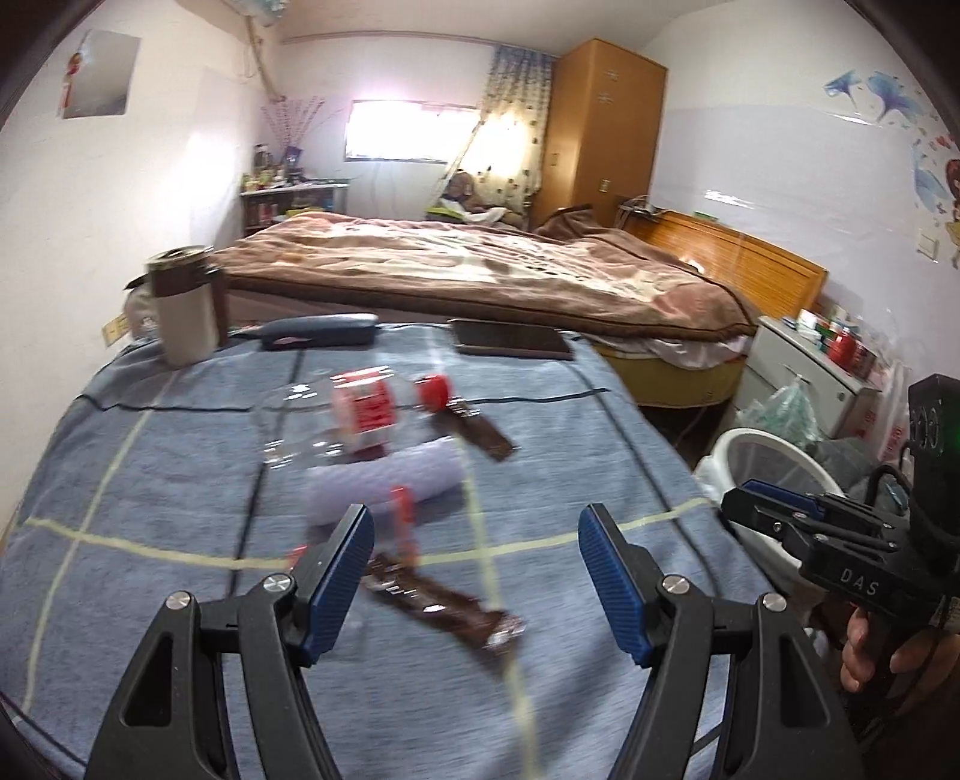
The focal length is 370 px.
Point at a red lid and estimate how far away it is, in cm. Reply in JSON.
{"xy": [435, 386], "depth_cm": 30.2}
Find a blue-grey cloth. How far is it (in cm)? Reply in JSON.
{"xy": [461, 708], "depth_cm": 13.6}
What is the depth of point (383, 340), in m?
0.43
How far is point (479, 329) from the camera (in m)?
0.48
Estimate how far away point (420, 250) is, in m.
1.20
